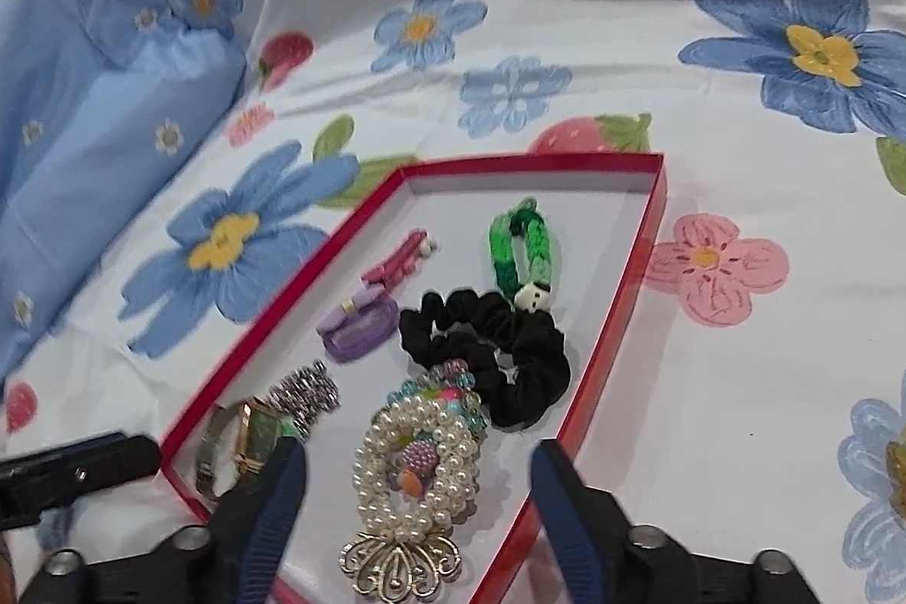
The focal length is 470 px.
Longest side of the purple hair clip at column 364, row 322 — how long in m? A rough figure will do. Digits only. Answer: 0.05
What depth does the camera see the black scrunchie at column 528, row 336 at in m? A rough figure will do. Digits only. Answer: 0.20
